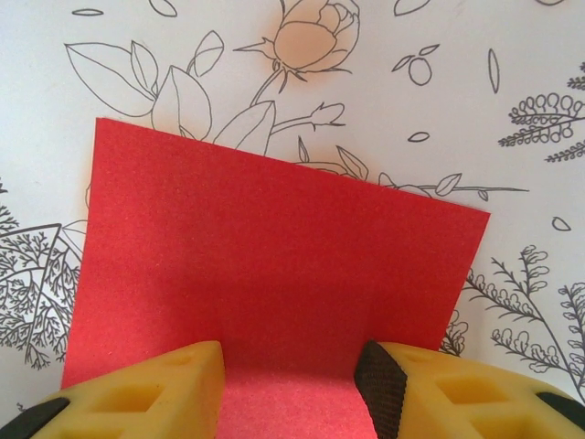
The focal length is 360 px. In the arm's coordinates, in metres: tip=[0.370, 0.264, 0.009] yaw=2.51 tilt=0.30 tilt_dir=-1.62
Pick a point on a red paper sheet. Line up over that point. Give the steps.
Red paper sheet: at (283, 261)
Where the gripper would land: (299, 355)
Gap right in the image ≈ -0.003 m
Gap up in the image ≈ 0.026 m
Image right, in the arm's axes = (cos(yaw), sin(yaw)) = (cos(2.51), sin(2.51)) = (-0.807, 0.590)
Image up, in the arm's axes = (-sin(yaw), cos(yaw)) = (-0.590, -0.807)
Move = gap right * image right + gap up * image up = -0.003 * (-0.807, 0.590) + 0.026 * (-0.590, -0.807) = (-0.013, -0.023) m
Goal = tip + move = (0.370, 0.264) + (-0.013, -0.023) = (0.357, 0.241) m
Distance to move = sqrt((-0.013)^2 + (-0.023)^2) = 0.026 m
Lined up before the move (within 0.02 m)? 0.026 >= 0.02, so no
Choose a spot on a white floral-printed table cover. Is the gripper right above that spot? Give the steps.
White floral-printed table cover: at (448, 100)
Where the gripper would land: (299, 355)
Gap right in the image ≈ 0.033 m
Gap up in the image ≈ 0.062 m
Image right, in the arm's axes = (cos(yaw), sin(yaw)) = (cos(2.51), sin(2.51)) = (-0.807, 0.590)
Image up, in the arm's axes = (-sin(yaw), cos(yaw)) = (-0.590, -0.807)
Move = gap right * image right + gap up * image up = 0.033 * (-0.807, 0.590) + 0.062 * (-0.590, -0.807) = (-0.063, -0.031) m
Goal = tip + move = (0.370, 0.264) + (-0.063, -0.031) = (0.307, 0.233) m
Distance to move = sqrt((-0.063)^2 + (-0.031)^2) = 0.070 m
Lined up (within 0.02 m)? 0.070 >= 0.02, so no
